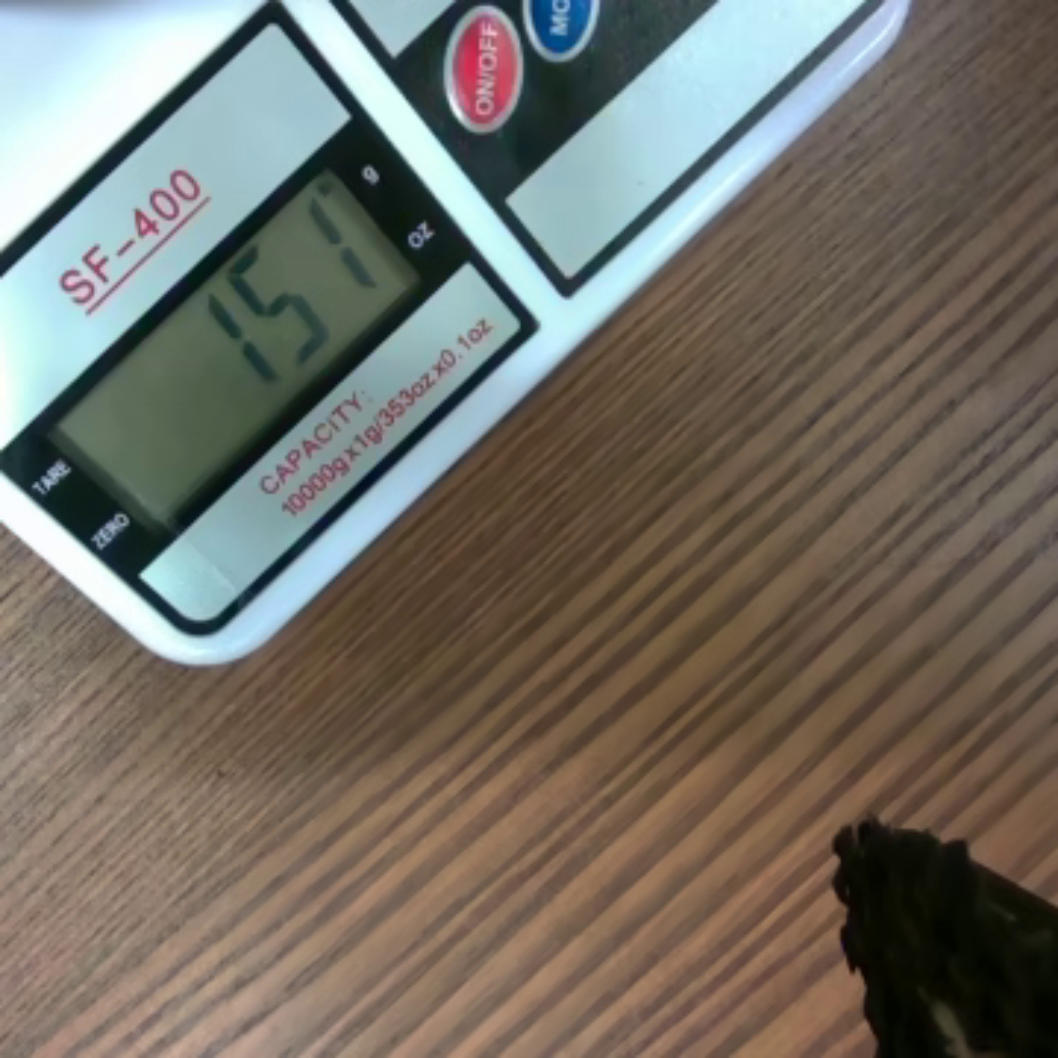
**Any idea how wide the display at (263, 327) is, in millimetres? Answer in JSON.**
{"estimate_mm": 19}

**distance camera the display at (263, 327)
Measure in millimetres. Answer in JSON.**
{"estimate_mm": 130}

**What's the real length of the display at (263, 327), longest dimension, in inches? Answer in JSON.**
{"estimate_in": 2.0}

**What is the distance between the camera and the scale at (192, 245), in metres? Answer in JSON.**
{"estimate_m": 0.125}

